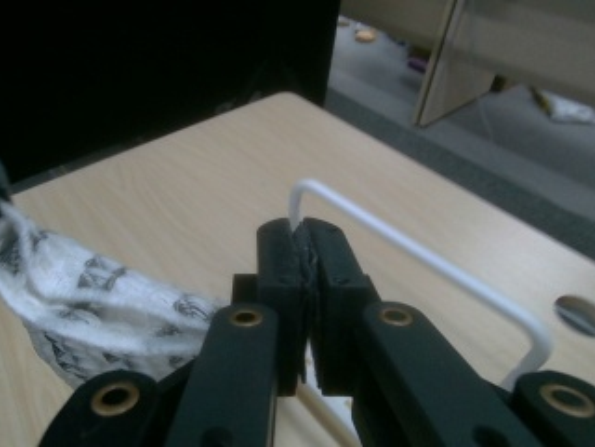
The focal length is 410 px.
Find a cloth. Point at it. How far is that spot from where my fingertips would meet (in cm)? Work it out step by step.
Where the fingertips would meet: at (289, 247), depth ≈ 11.2 cm
Cloth: at (108, 319), depth ≈ 11.3 cm
Ahead = object depth - fingertip depth = 11.3 - 11.2 = 0.1 cm
Right of the fingertips ≈ -5.1 cm
Down from the fingertips ≈ 2.0 cm
Straight-line distance = √(ahead² + right² + down²) = √(0.1² + (-5.1)² + 2.0²) = 5.5 cm
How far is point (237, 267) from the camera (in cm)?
44.5
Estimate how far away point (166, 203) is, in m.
0.517
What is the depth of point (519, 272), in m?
0.440
